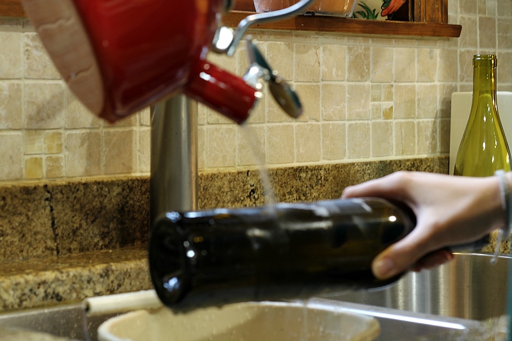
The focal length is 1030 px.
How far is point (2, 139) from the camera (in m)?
1.216
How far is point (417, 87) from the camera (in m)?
1.692
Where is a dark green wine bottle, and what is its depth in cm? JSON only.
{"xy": [272, 250], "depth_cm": 82.9}
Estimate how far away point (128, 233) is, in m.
1.299
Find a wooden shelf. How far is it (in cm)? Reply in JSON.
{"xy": [349, 26], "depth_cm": 155.6}
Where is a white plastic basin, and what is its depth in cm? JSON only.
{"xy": [242, 325], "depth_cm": 100.8}
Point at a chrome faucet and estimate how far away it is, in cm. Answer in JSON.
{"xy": [173, 156], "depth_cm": 119.9}
